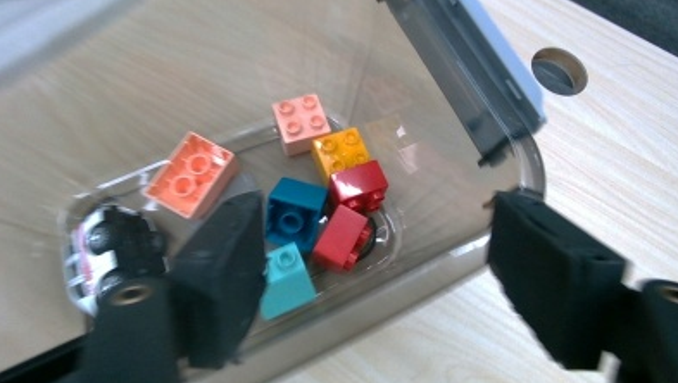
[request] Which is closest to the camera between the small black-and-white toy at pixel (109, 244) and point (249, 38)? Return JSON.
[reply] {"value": "small black-and-white toy at pixel (109, 244)"}
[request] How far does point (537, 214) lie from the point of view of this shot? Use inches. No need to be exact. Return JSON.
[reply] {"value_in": 3}
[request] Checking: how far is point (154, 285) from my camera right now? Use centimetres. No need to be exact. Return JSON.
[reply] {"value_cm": 7}
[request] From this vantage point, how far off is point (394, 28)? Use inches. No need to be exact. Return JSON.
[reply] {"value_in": 7}
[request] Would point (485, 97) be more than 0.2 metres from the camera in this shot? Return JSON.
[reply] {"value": false}
